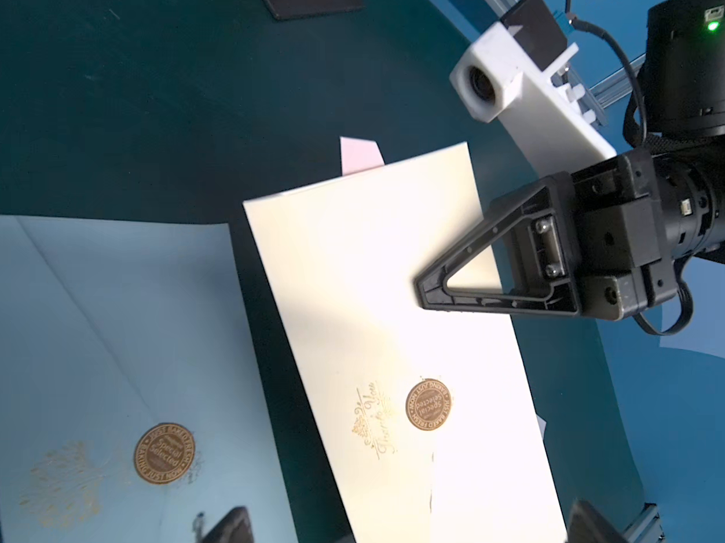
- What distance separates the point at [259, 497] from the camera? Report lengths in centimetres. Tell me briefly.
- The estimated depth of the point at [259, 497] from the camera is 21.2 cm.
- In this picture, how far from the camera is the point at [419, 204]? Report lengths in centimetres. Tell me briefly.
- The point at [419, 204] sits 18.4 cm from the camera.
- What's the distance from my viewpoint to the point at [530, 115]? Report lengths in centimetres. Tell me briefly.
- The distance between the lens and the point at [530, 115] is 18.4 cm.
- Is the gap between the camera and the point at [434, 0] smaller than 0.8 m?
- yes
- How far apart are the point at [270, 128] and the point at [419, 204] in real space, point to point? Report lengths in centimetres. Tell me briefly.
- The distance of the point at [270, 128] from the point at [419, 204] is about 15.2 cm.
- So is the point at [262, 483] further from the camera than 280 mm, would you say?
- no
